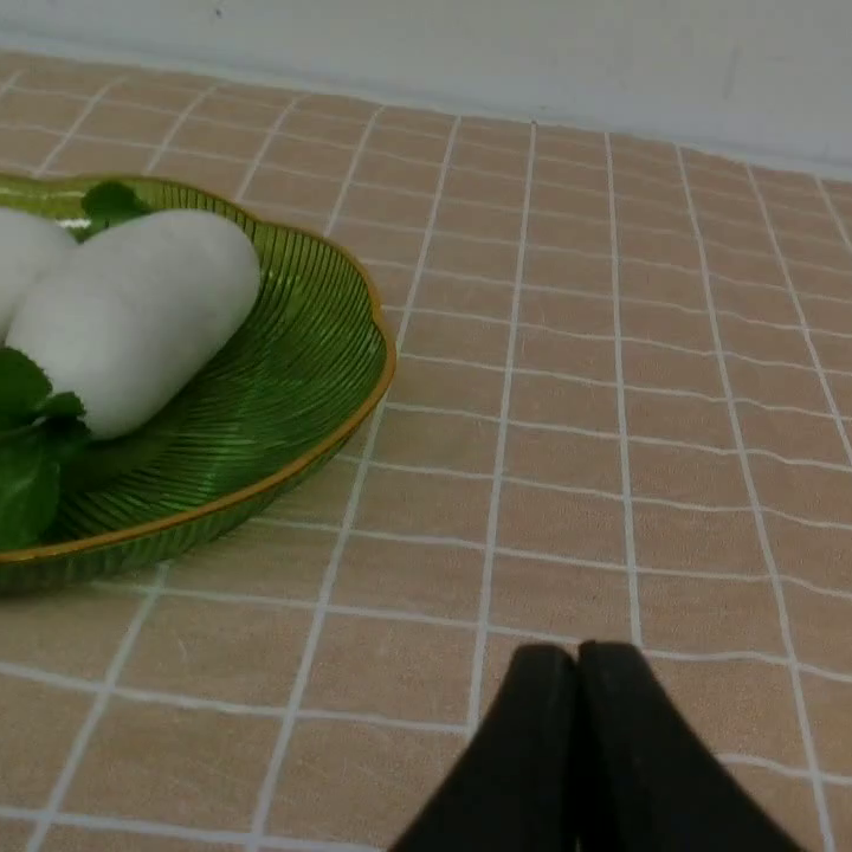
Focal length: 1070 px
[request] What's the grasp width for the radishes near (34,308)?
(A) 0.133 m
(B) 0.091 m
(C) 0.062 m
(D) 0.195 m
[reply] (C) 0.062 m
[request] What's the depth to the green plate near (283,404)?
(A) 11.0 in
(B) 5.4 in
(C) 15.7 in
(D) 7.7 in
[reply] (C) 15.7 in
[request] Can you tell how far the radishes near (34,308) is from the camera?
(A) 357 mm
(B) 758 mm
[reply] (A) 357 mm
